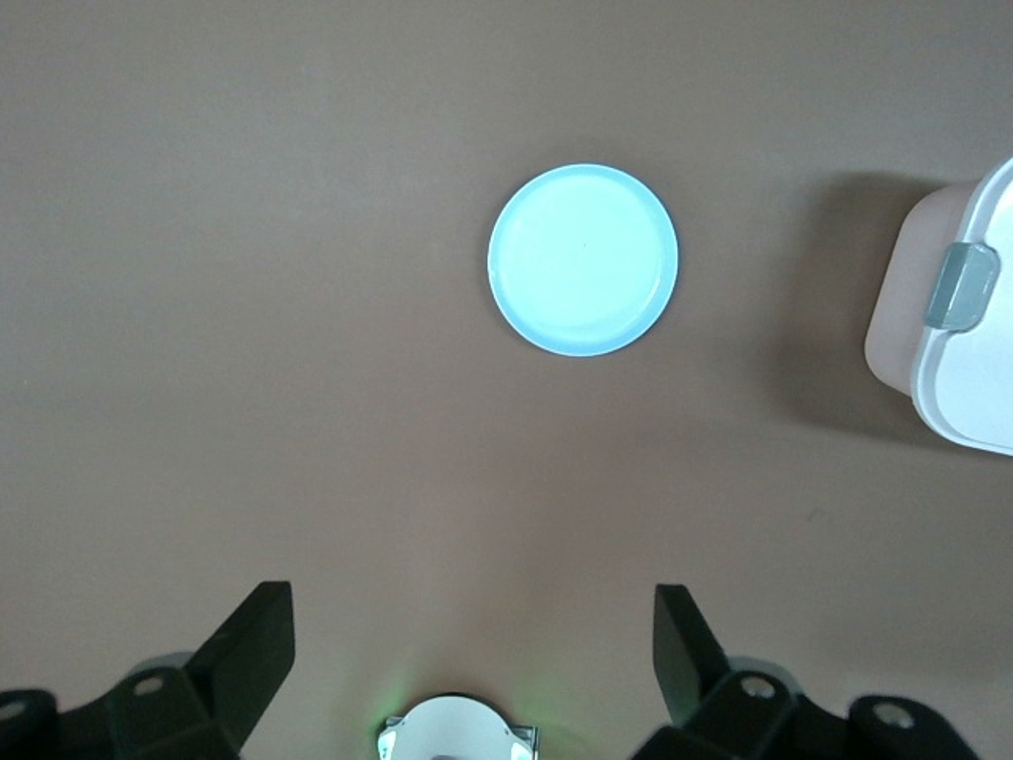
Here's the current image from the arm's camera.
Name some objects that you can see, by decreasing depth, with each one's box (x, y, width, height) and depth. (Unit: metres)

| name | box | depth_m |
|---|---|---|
| light blue round plate | [488, 165, 191, 191] | 0.610 |
| white plastic food container | [866, 158, 147, 298] | 0.470 |

